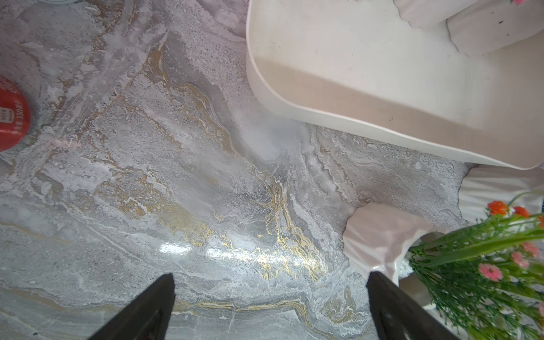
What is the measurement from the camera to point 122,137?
0.648ft

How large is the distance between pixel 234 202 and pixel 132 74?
15.7cm

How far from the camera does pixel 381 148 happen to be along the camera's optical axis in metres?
0.266

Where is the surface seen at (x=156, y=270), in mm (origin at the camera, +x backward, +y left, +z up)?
(-216, 124, -102)

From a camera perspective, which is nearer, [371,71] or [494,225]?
[494,225]

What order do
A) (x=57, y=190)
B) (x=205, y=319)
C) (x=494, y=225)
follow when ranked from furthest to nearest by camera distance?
(x=205, y=319) > (x=57, y=190) > (x=494, y=225)

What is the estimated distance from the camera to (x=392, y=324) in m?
0.081

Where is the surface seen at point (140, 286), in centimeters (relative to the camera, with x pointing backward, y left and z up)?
(-21.4, 14.0, -11.6)

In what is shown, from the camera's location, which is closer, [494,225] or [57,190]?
[494,225]

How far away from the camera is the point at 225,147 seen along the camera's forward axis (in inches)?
8.70

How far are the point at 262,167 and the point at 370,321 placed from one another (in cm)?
26.2

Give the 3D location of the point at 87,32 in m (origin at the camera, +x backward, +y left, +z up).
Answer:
(-0.184, 0.171, 0.119)

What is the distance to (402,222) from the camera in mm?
206

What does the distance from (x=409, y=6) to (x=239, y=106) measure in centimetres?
23.5

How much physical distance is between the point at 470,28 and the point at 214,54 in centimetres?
31.6

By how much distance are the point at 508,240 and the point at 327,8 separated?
256 millimetres

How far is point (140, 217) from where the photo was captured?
0.681ft

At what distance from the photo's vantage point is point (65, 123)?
0.186 meters

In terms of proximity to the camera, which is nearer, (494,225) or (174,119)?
(494,225)

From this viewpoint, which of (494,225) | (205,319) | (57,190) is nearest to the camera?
(494,225)

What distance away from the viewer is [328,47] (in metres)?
0.234

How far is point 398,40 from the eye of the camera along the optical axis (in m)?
0.255

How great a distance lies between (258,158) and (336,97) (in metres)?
0.117
